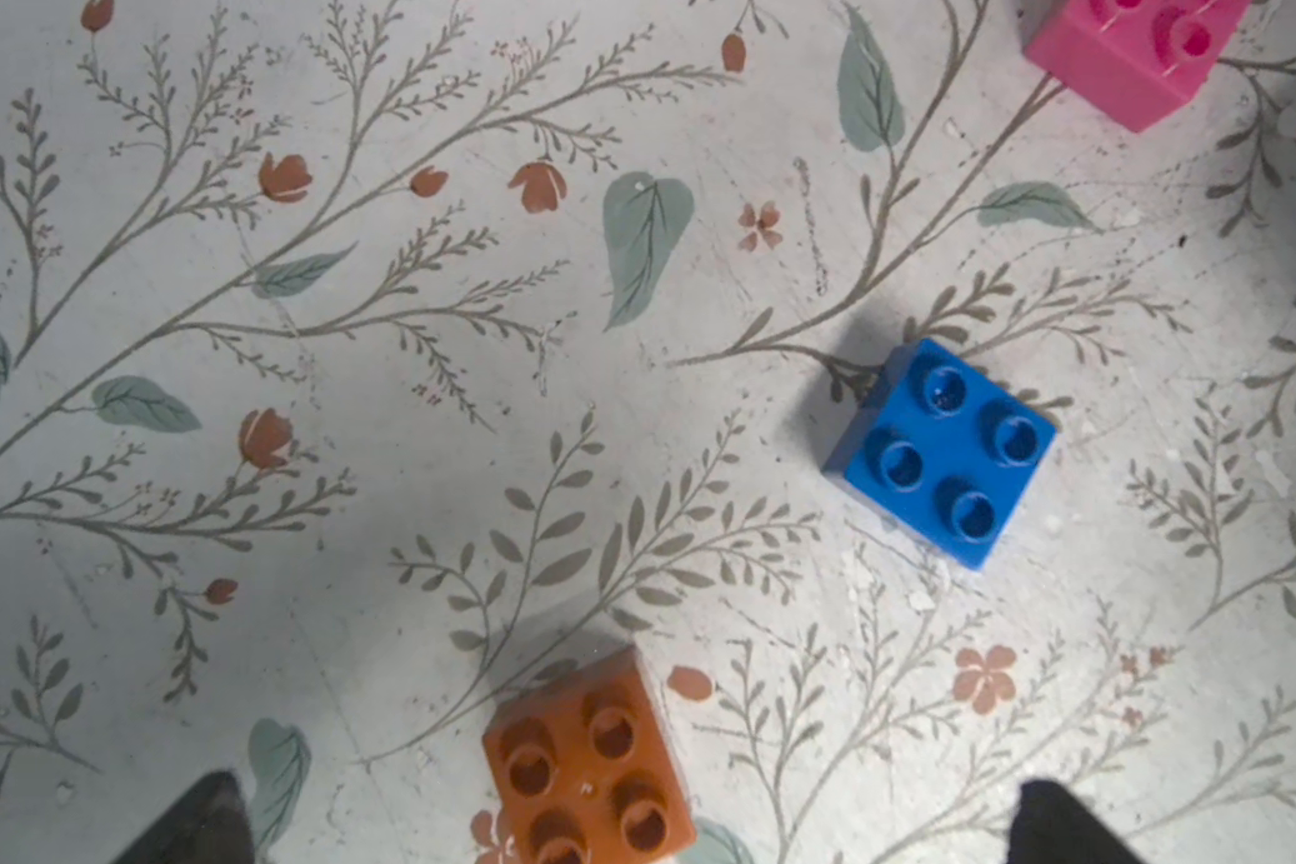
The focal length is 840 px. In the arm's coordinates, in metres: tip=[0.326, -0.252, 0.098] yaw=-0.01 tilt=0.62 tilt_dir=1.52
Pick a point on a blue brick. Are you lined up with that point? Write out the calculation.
Blue brick: at (942, 449)
Going straight down, the gripper lands at: (646, 689)
Error right in the image ≈ 0.058 m
Error up in the image ≈ 0.042 m
Image right, in the arm's axes = (cos(yaw), sin(yaw)) = (cos(-0.01), sin(-0.01)) = (1.000, -0.010)
Image up, in the arm's axes = (-sin(yaw), cos(yaw)) = (0.010, 1.000)
Move = error right · image right + error up · image up = 0.058 · (1.000, -0.010) + 0.042 · (0.010, 1.000) = (0.058, 0.041) m
Target = tip + move = (0.326, -0.252) + (0.058, 0.041) = (0.384, -0.211) m
Length of the move = √(0.058² + 0.041²) = 0.071 m
Lined up (within 0.02 m)? 0.071 ≥ 0.02, so no
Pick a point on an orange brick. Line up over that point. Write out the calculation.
Orange brick: at (575, 745)
Going straight down, the gripper lands at: (646, 689)
Error right in the image ≈ -0.013 m
Error up in the image ≈ -0.009 m
Image right, in the arm's axes = (cos(yaw), sin(yaw)) = (cos(-0.01), sin(-0.01)) = (1.000, -0.010)
Image up, in the arm's axes = (-sin(yaw), cos(yaw)) = (0.010, 1.000)
Move = error right · image right + error up · image up = -0.013 · (1.000, -0.010) + (-0.009) · (0.010, 1.000) = (-0.013, -0.009) m
Target = tip + move = (0.326, -0.252) + (-0.013, -0.009) = (0.313, -0.261) m
Length of the move = √((-0.013)² + (-0.009)²) = 0.016 m
Already lined up (within 0.02 m)? 0.016 < 0.02, so yes
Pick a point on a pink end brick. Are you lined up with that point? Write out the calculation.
Pink end brick: at (1150, 6)
Going straight down, the gripper lands at: (646, 689)
Error right in the image ≈ 0.105 m
Error up in the image ≈ 0.127 m
Image right, in the arm's axes = (cos(yaw), sin(yaw)) = (cos(-0.01), sin(-0.01)) = (1.000, -0.010)
Image up, in the arm's axes = (-sin(yaw), cos(yaw)) = (0.010, 1.000)
Move = error right · image right + error up · image up = 0.105 · (1.000, -0.010) + 0.127 · (0.010, 1.000) = (0.106, 0.126) m
Target = tip + move = (0.326, -0.252) + (0.106, 0.126) = (0.432, -0.126) m
Length of the move = √(0.106² + 0.126²) = 0.165 m
Lined up (within 0.02 m)? 0.165 ≥ 0.02, so no
